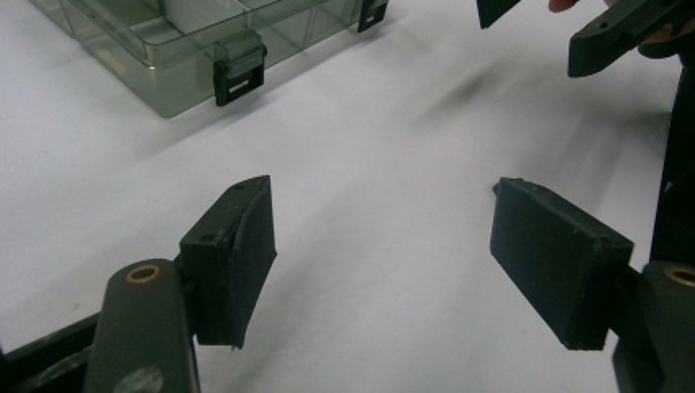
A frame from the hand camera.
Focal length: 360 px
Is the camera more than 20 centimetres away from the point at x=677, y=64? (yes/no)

yes

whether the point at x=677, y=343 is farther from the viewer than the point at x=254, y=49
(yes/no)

no

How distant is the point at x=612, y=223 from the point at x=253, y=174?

21.3 centimetres

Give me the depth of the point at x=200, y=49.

14.6 centimetres

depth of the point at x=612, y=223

21.6 centimetres

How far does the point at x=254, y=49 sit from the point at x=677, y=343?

16.8 centimetres

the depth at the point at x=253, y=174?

16.2 centimetres

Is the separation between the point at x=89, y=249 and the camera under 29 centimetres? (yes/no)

yes

